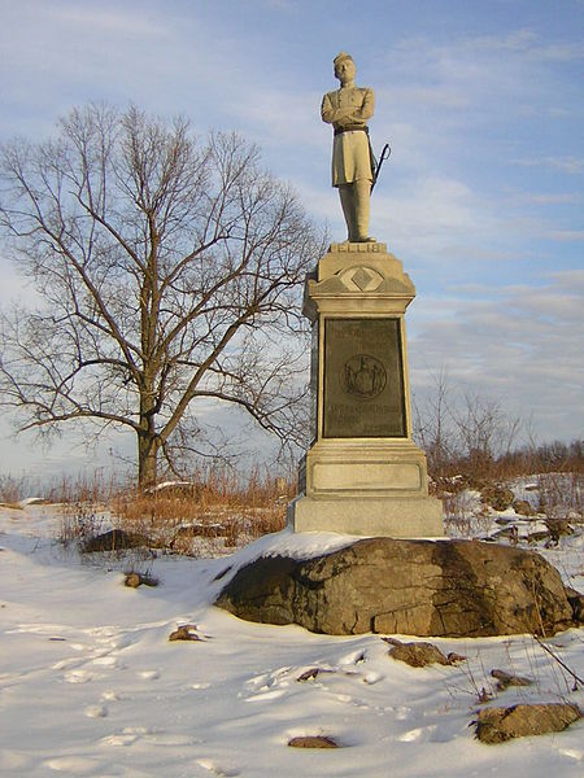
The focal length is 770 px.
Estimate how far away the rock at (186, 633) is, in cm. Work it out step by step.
Opposite edges: (168, 639), (200, 638)
Physical size: about 21.3 cm
Apparent size = sqrt((200 - 168)^2 + (639 - 638)^2) = 32 px
Depth = focal length * physical size / apparent size = 770 * 21.3 / 32 = 512.5 cm
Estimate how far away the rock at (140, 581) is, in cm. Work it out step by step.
Opposite edges: (123, 578), (158, 584)
Physical size: about 32.2 cm
Apparent size = sqrt((158 - 123)^2 + (584 - 578)^2) = 36 px
Depth = focal length * physical size / apparent size = 770 * 32.2 / 36 = 688.7 cm
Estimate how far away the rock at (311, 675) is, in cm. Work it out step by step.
Opposite edges: (298, 682), (321, 669)
Physical size: about 13.4 cm
Apparent size = sqrt((321 - 298)^2 + (682 - 669)^2) = 26 px
Depth = focal length * physical size / apparent size = 770 * 13.4 / 26 = 396.8 cm
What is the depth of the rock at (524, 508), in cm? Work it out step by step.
Opposite edges: (511, 505), (534, 510)
Physical size: about 37.3 cm
Apparent size = sqrt((534 - 511)^2 + (510 - 505)^2) = 24 px
Depth = focal length * physical size / apparent size = 770 * 37.3 / 24 = 1196.7 cm
